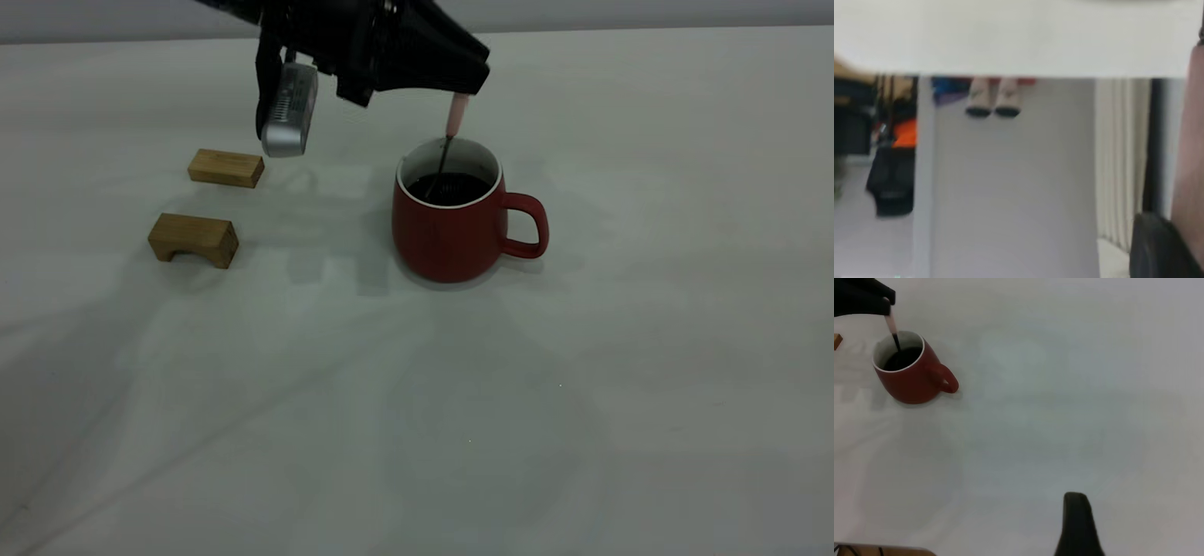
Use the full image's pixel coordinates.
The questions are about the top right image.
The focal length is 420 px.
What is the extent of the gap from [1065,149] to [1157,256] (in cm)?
158.6

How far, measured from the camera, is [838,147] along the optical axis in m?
2.943

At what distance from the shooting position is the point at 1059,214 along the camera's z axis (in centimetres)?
168.7

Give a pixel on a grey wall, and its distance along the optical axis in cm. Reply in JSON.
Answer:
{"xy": [1012, 198], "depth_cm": 170.4}

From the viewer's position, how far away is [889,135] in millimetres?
2979

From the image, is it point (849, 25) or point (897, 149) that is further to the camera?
point (897, 149)

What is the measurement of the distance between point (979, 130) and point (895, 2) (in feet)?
4.294

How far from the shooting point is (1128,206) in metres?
1.303

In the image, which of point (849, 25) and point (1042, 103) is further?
point (1042, 103)

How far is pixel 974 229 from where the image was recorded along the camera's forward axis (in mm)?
1720

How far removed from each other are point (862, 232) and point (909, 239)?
393 millimetres

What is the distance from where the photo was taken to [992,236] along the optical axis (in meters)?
1.714

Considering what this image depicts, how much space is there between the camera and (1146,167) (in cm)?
128.2

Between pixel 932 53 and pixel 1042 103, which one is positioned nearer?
pixel 932 53

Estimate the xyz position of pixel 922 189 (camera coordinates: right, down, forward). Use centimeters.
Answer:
(-39.8, 20.6, 174.0)

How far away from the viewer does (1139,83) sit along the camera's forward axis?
1.239 meters

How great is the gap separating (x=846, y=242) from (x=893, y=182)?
916mm

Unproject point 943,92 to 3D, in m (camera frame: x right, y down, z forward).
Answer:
(-0.289, -0.178, 1.625)
